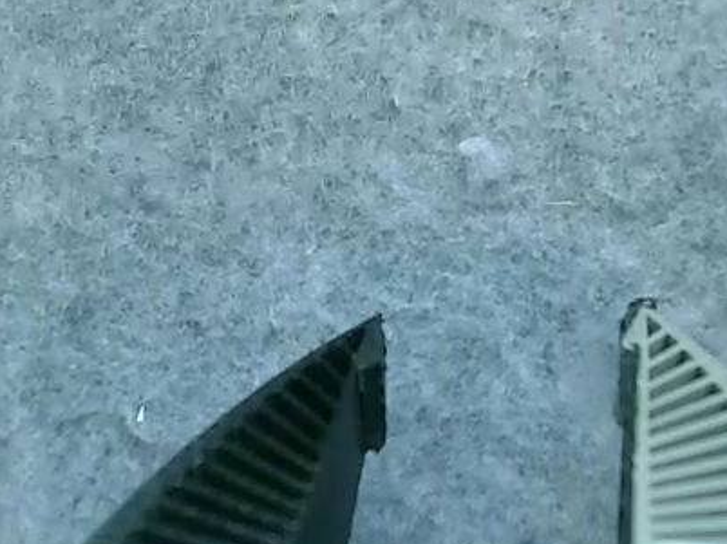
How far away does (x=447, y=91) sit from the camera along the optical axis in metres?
0.153

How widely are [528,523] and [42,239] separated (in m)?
0.112

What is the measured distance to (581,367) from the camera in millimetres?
141

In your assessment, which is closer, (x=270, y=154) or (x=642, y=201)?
(x=642, y=201)

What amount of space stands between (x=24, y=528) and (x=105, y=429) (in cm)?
2.4

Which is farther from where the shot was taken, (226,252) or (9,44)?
(9,44)

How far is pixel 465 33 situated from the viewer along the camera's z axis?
15.3 cm

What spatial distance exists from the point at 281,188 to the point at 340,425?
0.211ft

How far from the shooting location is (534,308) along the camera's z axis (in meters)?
0.145

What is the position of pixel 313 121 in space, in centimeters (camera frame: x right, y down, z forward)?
(-1.0, -3.0, 16.1)

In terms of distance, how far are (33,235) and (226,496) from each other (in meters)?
0.105

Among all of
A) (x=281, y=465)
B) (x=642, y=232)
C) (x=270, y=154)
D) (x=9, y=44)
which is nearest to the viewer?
(x=281, y=465)

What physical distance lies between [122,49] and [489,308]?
9.6 cm

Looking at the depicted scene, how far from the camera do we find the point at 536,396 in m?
0.143

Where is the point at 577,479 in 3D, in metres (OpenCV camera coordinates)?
(0.037, 0.035, 0.139)

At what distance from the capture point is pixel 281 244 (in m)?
0.160

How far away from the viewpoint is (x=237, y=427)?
102 millimetres

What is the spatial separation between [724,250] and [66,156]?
0.434 ft

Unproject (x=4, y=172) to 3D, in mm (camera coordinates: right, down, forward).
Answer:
(-76, -21, 180)

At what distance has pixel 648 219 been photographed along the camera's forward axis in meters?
0.141

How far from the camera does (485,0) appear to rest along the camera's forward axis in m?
0.153

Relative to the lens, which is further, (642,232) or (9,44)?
(9,44)

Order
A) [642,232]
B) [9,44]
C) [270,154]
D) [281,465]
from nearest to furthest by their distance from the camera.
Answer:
1. [281,465]
2. [642,232]
3. [270,154]
4. [9,44]
